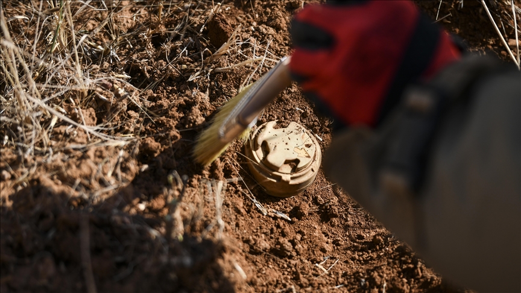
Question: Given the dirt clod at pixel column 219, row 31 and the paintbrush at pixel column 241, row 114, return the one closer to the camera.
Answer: paintbrush

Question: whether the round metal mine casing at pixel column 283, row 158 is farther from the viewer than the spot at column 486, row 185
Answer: yes

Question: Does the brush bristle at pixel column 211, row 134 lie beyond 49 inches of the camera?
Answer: no

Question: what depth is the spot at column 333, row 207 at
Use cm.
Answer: 71.8

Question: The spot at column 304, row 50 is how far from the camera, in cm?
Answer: 51.0

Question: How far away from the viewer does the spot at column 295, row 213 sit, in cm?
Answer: 70.1

